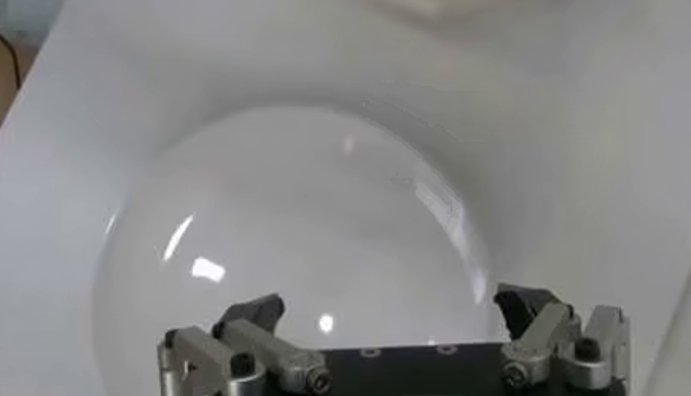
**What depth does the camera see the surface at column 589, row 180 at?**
The camera is 47.6 centimeters from the surface at column 589, row 180.

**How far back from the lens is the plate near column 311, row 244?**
It's about 44.0 centimeters away.

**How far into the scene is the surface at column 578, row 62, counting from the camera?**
Roughly 47.3 centimeters from the viewpoint.

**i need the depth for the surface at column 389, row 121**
45.3 centimeters from the camera.

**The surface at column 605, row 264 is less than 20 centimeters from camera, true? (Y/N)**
N.

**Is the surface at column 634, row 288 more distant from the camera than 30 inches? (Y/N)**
N.

